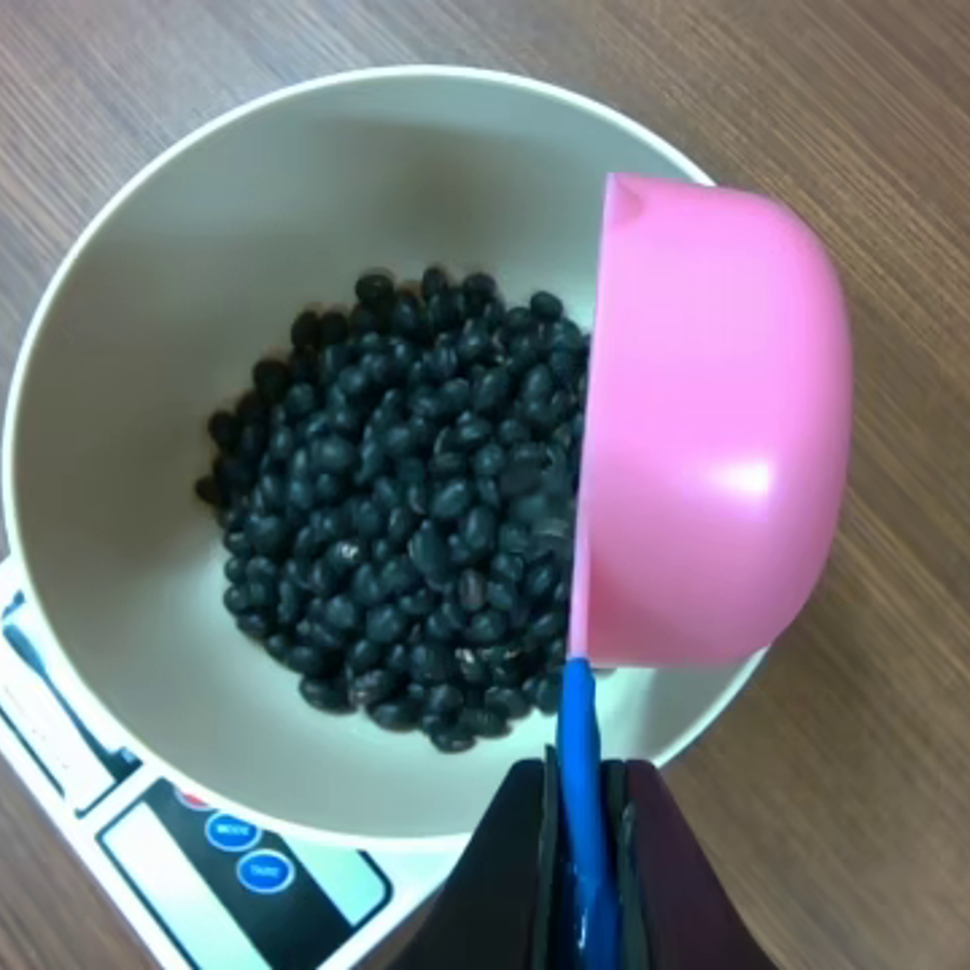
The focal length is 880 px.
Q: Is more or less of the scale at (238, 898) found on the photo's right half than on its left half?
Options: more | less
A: less
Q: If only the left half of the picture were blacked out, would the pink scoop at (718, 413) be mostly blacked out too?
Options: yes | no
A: no
